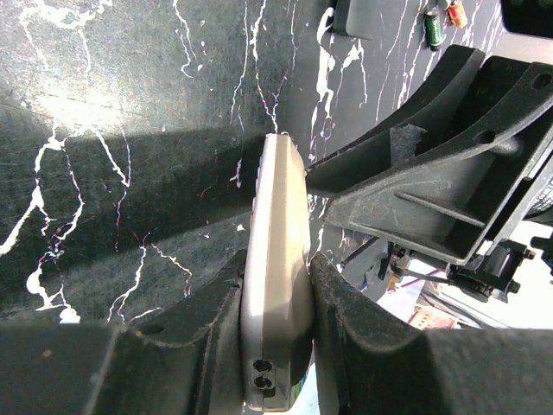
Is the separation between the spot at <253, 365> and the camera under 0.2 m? yes
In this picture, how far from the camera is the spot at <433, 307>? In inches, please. Along the camera's viewing axis, the spot at <433, 307> is 34.0 in out.
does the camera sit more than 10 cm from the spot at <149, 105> yes
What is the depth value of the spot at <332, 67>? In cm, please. Relative to the camera, the spot at <332, 67> sits at a depth of 22.8 cm.
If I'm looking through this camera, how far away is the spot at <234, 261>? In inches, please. The spot at <234, 261> sits 5.0 in from the camera.
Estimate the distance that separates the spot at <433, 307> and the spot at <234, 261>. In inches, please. Measured in 3D, the distance from the spot at <433, 307> to the spot at <234, 261> is 33.8 in.
